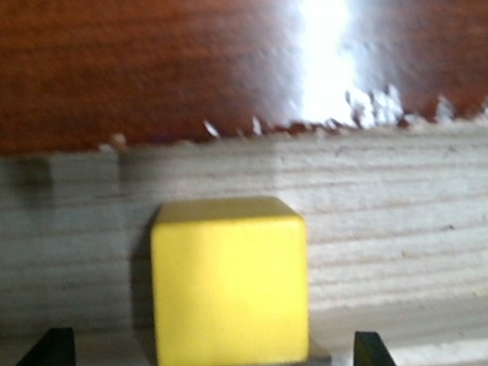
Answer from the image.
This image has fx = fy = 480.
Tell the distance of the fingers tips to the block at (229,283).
My estimate: 0.026 meters.

